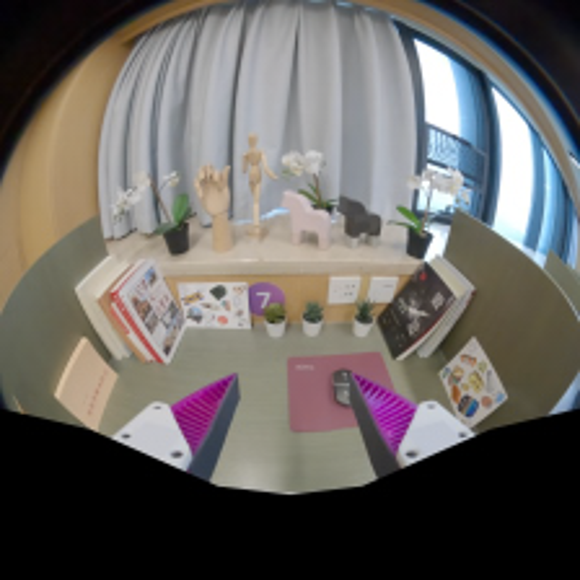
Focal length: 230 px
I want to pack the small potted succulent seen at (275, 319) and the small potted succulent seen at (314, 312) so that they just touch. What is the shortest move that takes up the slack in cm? About 4.5 centimetres
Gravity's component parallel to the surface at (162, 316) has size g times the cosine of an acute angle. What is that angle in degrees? About 13 deg
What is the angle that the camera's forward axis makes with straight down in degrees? About 56 deg
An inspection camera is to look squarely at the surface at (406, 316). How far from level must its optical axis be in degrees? About 26 deg
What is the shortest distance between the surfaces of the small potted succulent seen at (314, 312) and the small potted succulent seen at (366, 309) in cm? About 8.6 centimetres
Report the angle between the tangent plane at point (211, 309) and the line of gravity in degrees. About 9 deg
